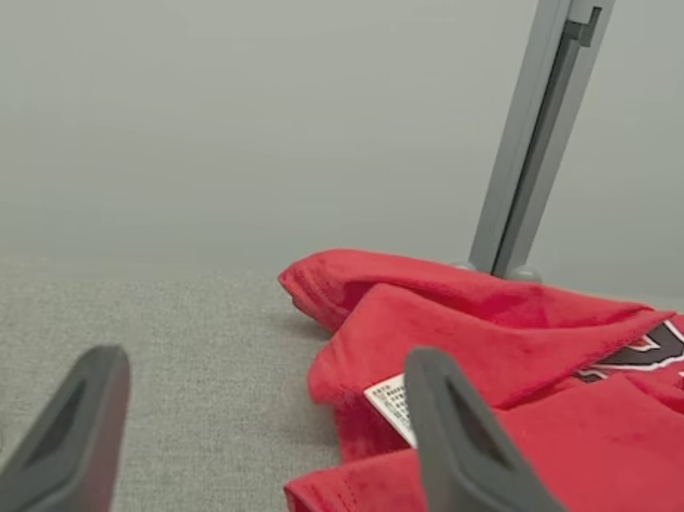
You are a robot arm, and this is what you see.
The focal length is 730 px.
I'd like to know how much farther the point at (337, 372) is than the point at (355, 499) from where the camera is. Roughly is fine. Spell it out. Answer: Sixty-six millimetres
Between the point at (355, 499) and the point at (247, 250), what's the distance? Roughly is fine. Spell it out. Answer: Five hundred thirty-nine millimetres
2000 millimetres — is the point at (155, 133) closer than that to the camera? (Y/N) Answer: Y
I'd like the distance from the camera to the point at (513, 155). Roughly is fine. Spell it out. Answer: Seven hundred thirty-one millimetres
What's the straight distance from the point at (337, 372) over to the point at (513, 155)? Roughly is fine. Spell it out. Answer: Four hundred ninety-nine millimetres
In this picture, how far from the camera is the point at (115, 257)? Roughly is fine. Spell it out. Answer: Seven hundred thirty-three millimetres
